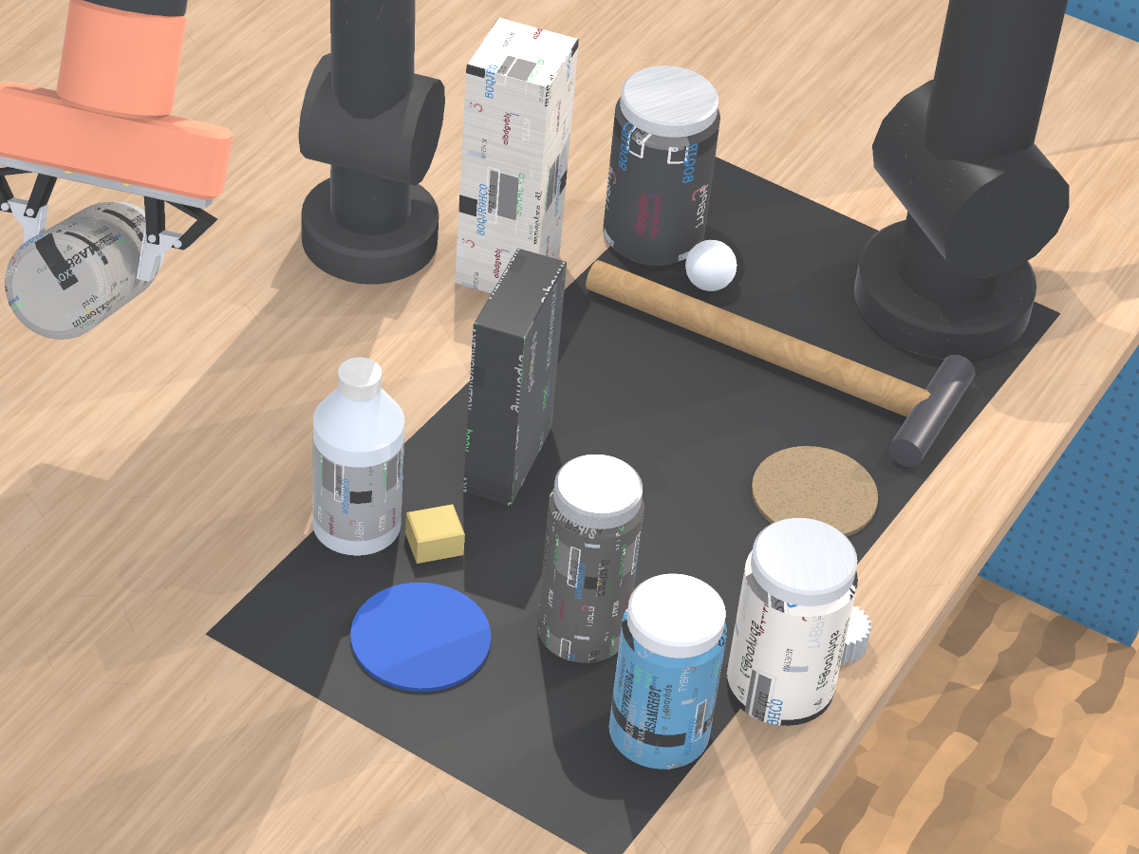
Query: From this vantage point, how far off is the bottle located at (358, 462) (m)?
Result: 1.83m
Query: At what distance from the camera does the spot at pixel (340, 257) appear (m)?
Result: 2.09m
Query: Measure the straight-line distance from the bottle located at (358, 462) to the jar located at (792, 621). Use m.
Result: 0.33m
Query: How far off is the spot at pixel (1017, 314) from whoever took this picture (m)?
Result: 2.09m
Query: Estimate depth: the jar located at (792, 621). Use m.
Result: 1.73m
